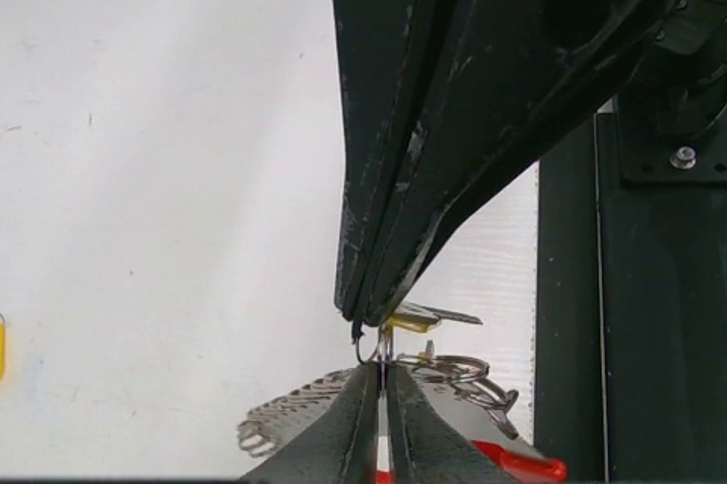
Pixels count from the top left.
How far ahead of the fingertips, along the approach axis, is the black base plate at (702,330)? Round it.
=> 0.10 metres.
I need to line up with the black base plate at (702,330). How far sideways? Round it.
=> 0.17 metres to the right.
